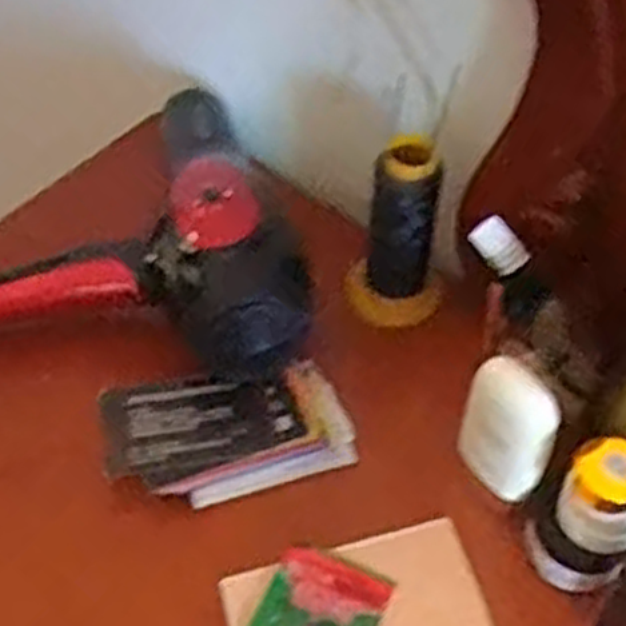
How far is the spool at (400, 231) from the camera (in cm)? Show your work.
Edge pixels: (398, 134), (394, 328)
Real size ≈ 11.4 cm
Size in pixels = √((398 − 394)² + (328 − 134)²) = 194 px
Focal length ≈ 1010 px
Distance = focal length × real size / size in pixels = 1010 × 11.4 / 194 = 59.4 cm
